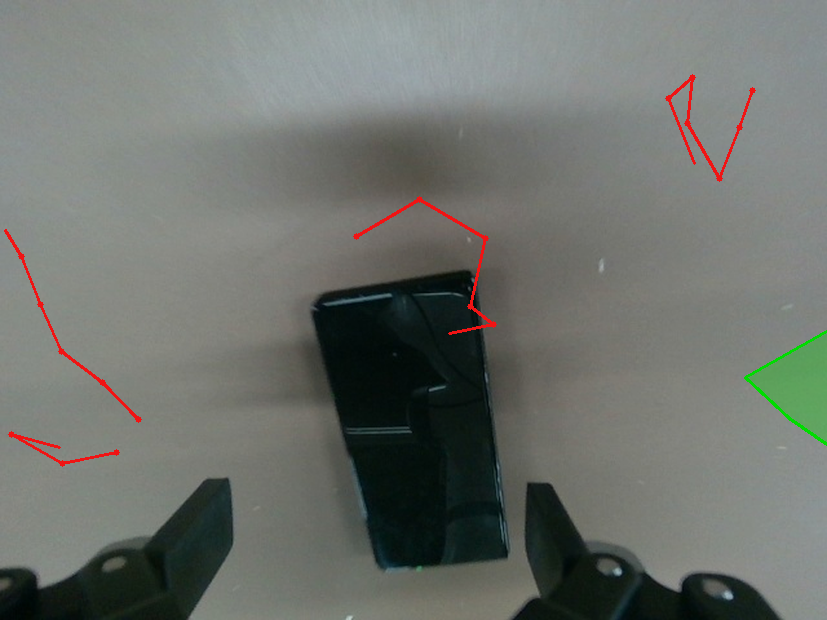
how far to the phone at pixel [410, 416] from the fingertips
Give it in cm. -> 6.3 cm.
